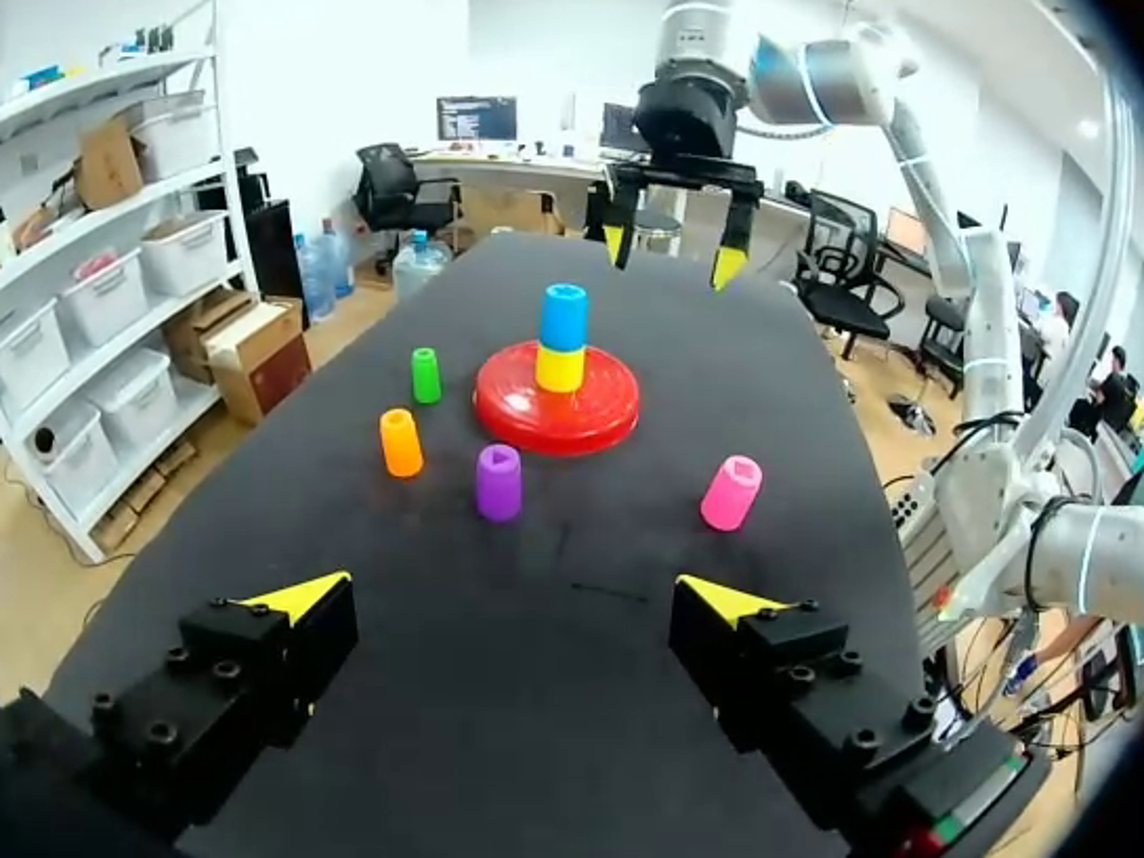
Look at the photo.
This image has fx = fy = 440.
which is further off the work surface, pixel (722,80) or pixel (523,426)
Pixel (722,80).
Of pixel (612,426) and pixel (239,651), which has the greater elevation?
Pixel (239,651).
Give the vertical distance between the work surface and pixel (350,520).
0.0 cm.
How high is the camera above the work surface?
27.9 cm.
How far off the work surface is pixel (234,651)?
20.7 cm.
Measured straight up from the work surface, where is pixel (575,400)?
2.5 cm.
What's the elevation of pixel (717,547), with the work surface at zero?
0.0 cm.
